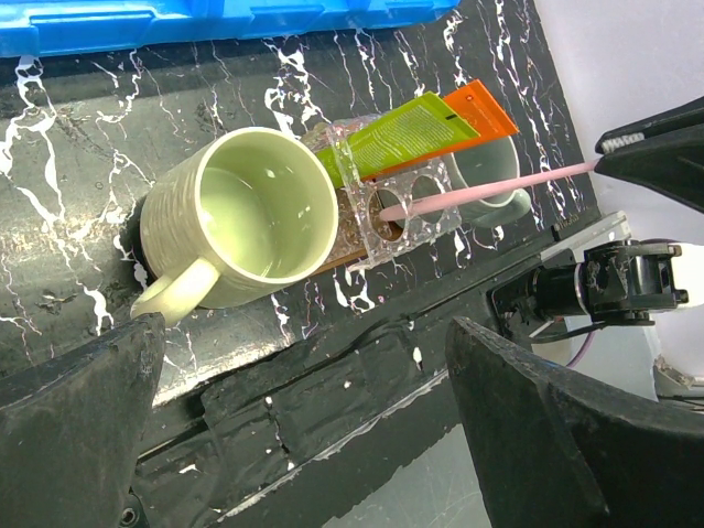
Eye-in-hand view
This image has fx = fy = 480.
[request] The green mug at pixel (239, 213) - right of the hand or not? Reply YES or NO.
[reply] NO
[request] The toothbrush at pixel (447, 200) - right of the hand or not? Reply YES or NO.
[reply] YES
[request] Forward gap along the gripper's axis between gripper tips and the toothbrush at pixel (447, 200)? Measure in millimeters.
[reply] 161 millimeters
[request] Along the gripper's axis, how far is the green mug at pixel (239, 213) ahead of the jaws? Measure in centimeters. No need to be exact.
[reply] 17 centimeters
